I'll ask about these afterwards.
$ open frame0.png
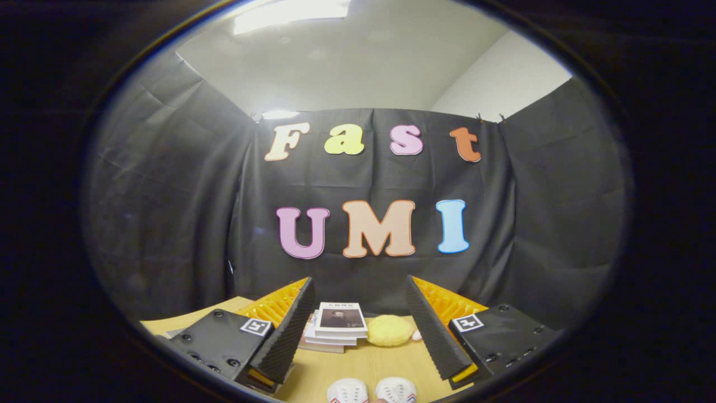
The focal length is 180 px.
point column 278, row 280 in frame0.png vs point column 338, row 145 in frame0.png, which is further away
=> point column 338, row 145 in frame0.png
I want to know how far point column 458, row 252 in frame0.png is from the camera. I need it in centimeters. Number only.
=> 86.9
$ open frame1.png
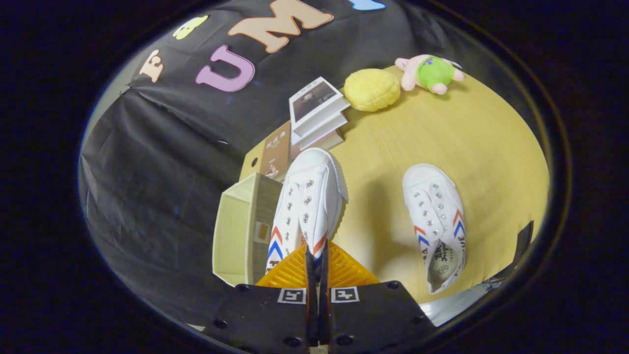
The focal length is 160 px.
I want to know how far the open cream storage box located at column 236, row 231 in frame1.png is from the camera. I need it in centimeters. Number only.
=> 40.8
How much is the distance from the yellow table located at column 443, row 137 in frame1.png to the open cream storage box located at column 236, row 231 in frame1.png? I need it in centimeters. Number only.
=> 59.8
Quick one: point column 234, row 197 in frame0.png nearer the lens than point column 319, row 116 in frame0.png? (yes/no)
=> yes
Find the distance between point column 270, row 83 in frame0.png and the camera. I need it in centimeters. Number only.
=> 160.9
